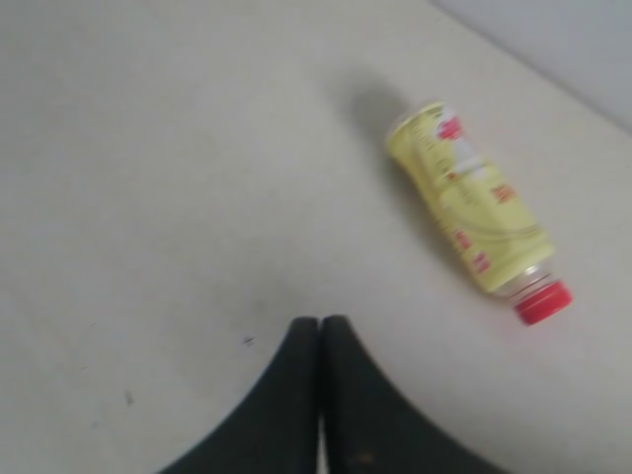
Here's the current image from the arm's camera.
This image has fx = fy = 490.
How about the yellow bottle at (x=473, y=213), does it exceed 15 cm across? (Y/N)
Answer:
N
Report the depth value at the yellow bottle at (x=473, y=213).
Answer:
39.3 cm
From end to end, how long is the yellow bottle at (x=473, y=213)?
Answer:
19.7 cm
